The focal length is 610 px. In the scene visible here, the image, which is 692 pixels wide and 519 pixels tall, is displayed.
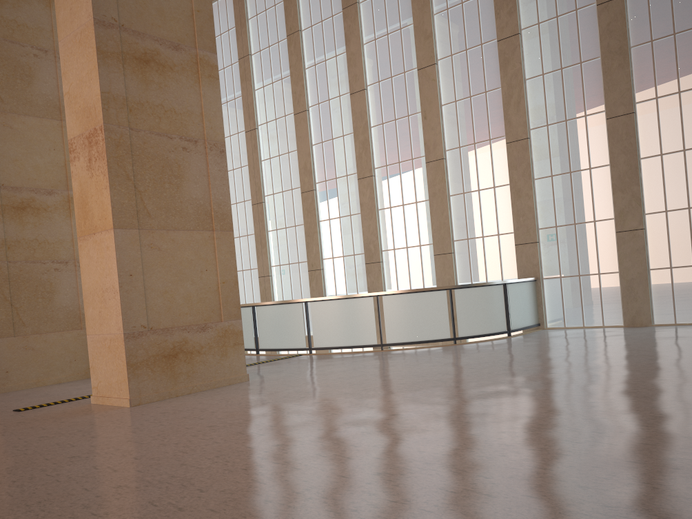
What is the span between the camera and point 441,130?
22.9 meters

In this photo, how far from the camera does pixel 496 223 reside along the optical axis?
21666 millimetres

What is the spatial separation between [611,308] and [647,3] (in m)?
9.13

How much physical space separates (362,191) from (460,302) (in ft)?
28.3

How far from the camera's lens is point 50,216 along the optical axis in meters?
17.7

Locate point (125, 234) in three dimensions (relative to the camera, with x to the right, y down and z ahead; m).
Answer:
(-4.40, -0.49, 12.18)

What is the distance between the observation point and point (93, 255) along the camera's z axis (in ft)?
41.1

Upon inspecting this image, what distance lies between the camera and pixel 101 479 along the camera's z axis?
681cm

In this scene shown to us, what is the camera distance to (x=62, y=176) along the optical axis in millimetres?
18145

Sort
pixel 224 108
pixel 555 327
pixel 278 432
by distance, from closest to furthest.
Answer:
pixel 278 432 → pixel 555 327 → pixel 224 108

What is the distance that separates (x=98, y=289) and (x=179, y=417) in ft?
12.3

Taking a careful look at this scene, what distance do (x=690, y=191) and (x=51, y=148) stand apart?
1859cm

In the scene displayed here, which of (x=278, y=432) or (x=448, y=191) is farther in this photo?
(x=448, y=191)

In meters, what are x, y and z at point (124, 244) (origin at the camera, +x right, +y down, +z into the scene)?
(-4.40, -0.30, 12.15)

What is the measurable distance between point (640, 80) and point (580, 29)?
104 inches

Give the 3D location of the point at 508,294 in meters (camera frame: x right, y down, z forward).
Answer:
(5.08, 1.10, 19.05)

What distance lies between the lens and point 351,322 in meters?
18.5

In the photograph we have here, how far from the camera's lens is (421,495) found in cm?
535

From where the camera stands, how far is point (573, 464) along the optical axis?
19.1 ft

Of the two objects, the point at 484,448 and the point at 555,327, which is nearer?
the point at 484,448

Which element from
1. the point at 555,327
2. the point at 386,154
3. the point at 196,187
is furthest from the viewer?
the point at 386,154

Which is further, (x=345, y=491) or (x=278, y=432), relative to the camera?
(x=278, y=432)

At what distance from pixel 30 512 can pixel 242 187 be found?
2517 cm
